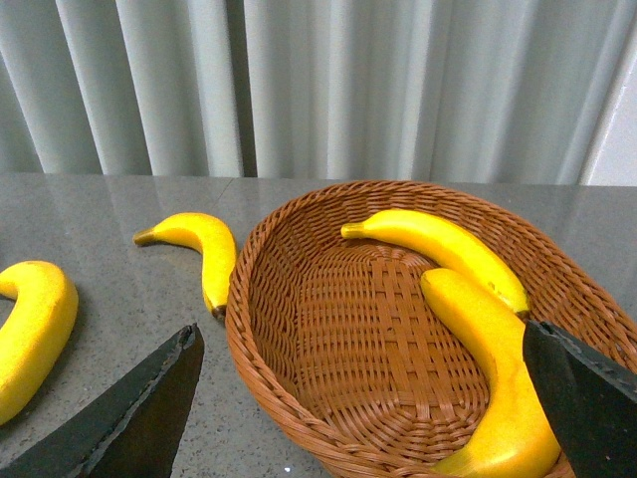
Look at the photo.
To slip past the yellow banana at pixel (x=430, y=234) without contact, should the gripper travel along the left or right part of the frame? Left
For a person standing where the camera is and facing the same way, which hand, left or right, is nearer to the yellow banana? Right
